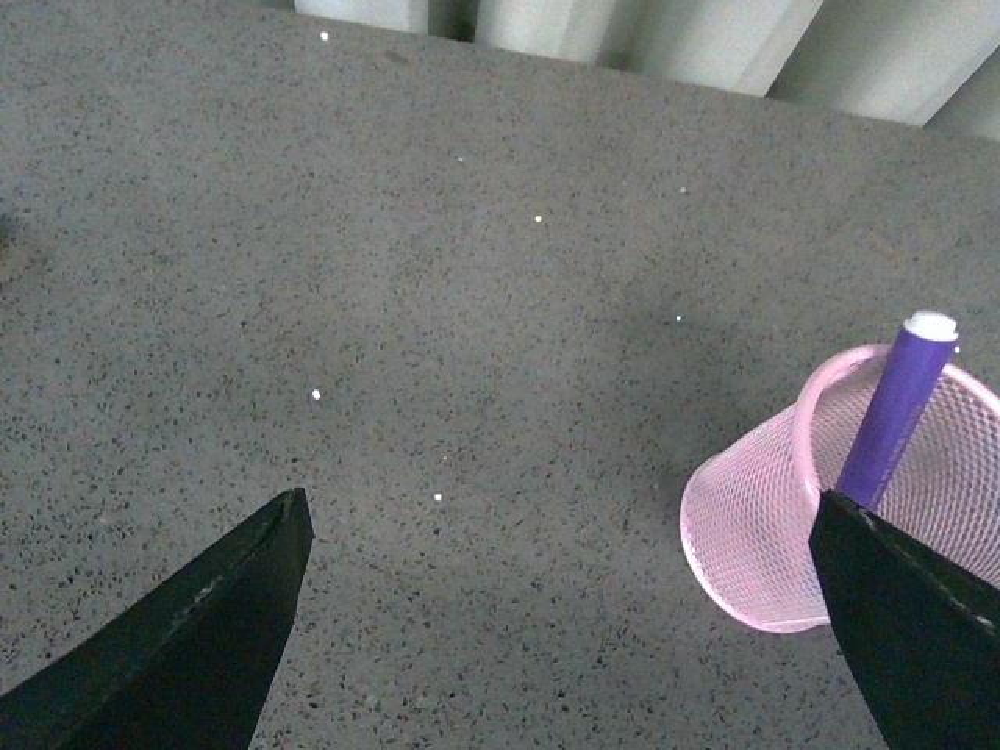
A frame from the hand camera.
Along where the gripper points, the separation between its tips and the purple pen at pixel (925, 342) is 7 centimetres.
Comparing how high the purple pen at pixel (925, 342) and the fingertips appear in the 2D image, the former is higher.
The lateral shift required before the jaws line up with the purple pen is 10 centimetres right.
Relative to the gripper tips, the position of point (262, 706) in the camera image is lower.
